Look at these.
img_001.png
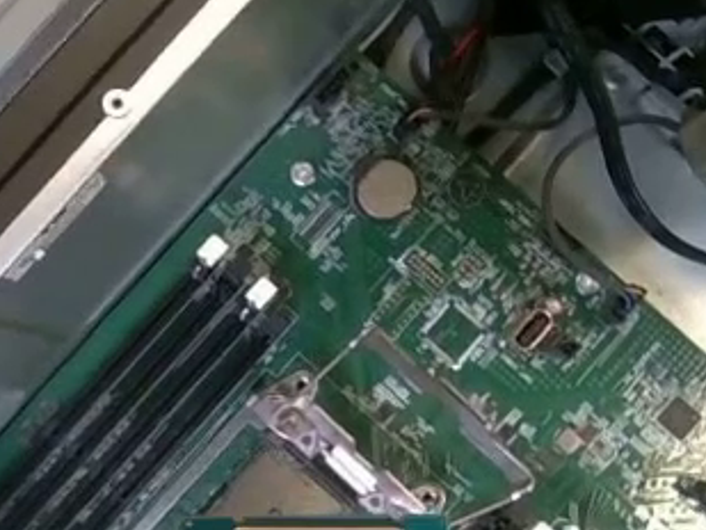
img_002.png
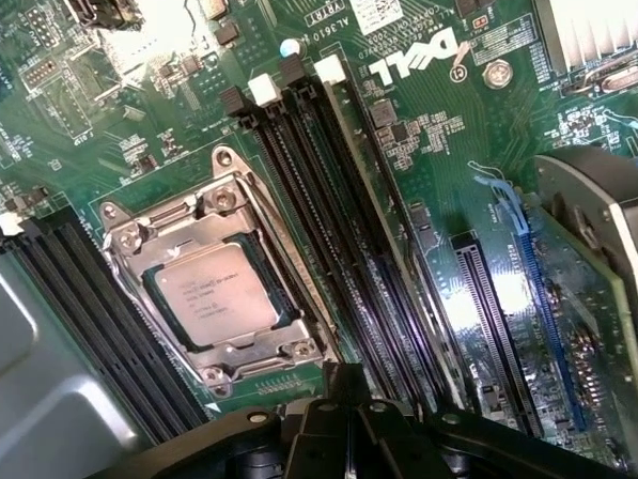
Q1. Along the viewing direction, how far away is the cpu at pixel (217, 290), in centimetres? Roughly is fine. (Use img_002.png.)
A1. 17 centimeters

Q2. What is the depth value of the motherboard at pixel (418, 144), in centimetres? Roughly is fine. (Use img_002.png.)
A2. 14 centimeters

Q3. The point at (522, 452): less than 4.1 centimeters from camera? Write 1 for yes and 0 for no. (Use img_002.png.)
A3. 0

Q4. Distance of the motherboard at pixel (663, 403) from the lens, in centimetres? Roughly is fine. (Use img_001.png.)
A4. 31 centimeters

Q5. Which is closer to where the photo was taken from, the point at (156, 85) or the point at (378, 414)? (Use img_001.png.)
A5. the point at (156, 85)

